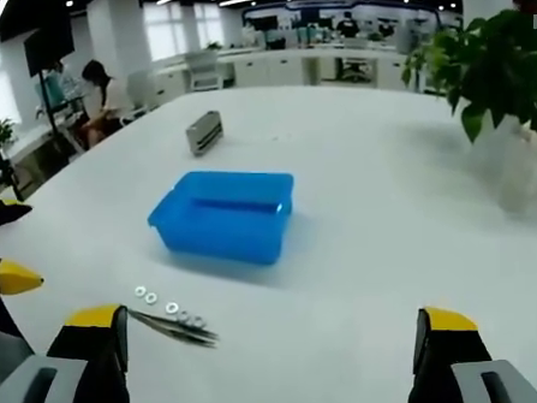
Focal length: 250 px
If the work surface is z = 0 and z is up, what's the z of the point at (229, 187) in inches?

about 1.2 inches

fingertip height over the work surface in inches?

about 4.5 inches

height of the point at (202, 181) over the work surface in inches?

about 1.5 inches

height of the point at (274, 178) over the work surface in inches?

about 1.9 inches

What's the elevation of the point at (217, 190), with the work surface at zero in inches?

about 1.0 inches

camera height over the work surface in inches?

about 9.3 inches

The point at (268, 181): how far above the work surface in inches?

about 1.7 inches

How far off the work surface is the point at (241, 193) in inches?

about 0.8 inches

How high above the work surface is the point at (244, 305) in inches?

about 0.0 inches

